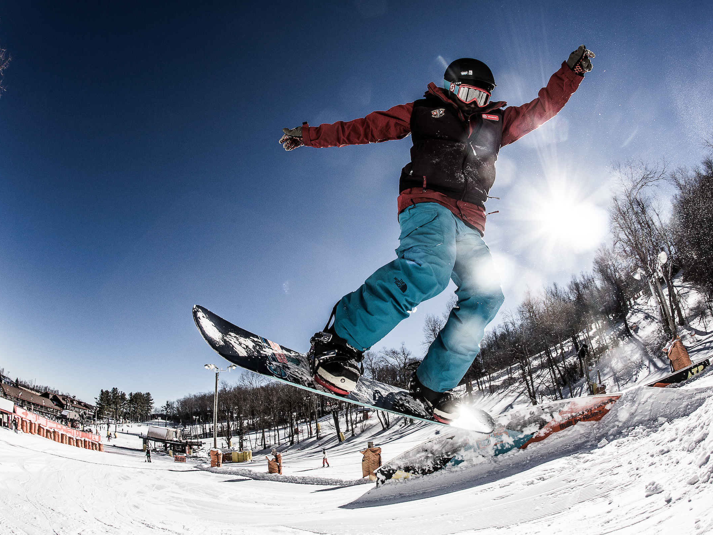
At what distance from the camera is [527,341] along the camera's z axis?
97.4 ft

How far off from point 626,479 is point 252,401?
50647mm

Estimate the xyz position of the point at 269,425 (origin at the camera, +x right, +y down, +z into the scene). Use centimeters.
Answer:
(-1256, 2287, 4967)

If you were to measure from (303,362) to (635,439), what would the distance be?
2.88m

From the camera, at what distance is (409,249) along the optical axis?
188 centimetres

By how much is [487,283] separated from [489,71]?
4.63 ft

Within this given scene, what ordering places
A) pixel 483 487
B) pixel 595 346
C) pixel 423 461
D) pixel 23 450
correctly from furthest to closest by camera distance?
pixel 595 346
pixel 23 450
pixel 423 461
pixel 483 487

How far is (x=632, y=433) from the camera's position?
10.5 feet

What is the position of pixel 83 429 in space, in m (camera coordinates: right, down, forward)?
(-36.50, 21.71, 46.49)

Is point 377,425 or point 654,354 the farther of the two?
point 377,425

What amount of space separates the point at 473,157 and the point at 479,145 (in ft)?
0.37

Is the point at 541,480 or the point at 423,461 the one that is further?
the point at 423,461

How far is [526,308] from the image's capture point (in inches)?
1142

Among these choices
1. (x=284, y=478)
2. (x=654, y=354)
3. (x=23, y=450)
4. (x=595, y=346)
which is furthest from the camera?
(x=595, y=346)

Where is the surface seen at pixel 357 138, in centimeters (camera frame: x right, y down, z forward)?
(1, -93, 243)

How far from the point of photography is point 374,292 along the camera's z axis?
1.83m

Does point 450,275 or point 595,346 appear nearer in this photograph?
point 450,275

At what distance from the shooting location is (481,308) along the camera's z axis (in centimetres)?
203

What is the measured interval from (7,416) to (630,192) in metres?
50.4

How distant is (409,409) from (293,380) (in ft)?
2.86

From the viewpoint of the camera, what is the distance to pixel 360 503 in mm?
4582

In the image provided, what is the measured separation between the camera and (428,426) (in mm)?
27472

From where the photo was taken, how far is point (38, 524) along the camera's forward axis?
381 cm
